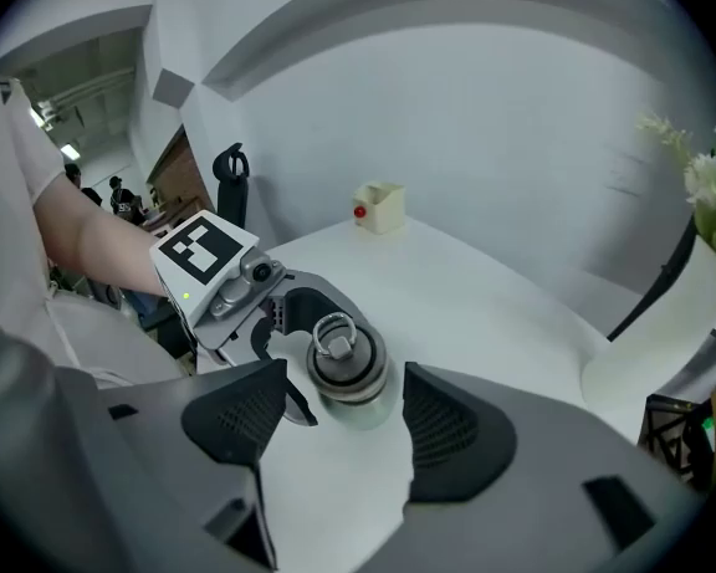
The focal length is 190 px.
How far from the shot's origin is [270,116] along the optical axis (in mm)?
637

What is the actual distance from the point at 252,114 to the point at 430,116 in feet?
2.91

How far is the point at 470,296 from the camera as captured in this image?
0.32 metres

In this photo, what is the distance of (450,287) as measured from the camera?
336 mm

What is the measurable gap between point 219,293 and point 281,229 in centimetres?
117.1

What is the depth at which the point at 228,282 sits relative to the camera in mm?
142

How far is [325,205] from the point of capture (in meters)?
0.87

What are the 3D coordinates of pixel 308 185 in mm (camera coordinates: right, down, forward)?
(-240, -496, 830)

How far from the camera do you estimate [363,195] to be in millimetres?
496

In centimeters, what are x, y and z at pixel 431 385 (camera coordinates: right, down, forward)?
(2.8, 3.8, 6.6)

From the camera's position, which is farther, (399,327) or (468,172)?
(468,172)

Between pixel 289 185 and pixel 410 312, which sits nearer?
pixel 410 312

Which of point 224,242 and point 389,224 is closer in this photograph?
point 224,242

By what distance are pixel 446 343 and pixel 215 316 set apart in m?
0.29

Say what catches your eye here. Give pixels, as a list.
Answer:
- lid (348, 358)

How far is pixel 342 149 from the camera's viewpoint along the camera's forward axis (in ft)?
2.08

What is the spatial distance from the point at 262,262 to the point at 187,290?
0.07 meters

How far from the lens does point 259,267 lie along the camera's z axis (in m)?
0.15
